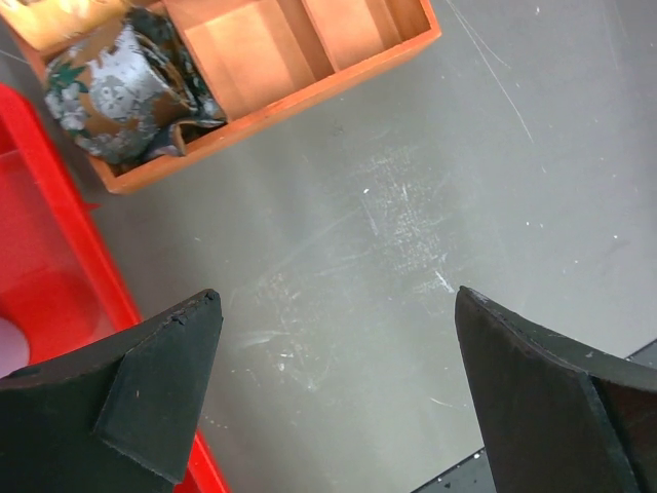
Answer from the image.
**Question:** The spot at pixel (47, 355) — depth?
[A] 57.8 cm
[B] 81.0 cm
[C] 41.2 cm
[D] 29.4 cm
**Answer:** [D]

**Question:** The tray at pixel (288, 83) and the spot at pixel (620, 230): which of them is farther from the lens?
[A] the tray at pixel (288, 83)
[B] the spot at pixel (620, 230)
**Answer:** [B]

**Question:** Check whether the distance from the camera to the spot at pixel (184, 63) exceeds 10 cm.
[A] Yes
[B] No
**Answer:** [A]

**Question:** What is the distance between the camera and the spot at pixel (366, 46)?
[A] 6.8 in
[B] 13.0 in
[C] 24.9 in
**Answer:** [B]

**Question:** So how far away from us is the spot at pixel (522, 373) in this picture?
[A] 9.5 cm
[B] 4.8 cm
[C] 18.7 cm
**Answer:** [A]

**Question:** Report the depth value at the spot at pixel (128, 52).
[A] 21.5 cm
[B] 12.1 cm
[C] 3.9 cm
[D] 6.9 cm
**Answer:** [A]

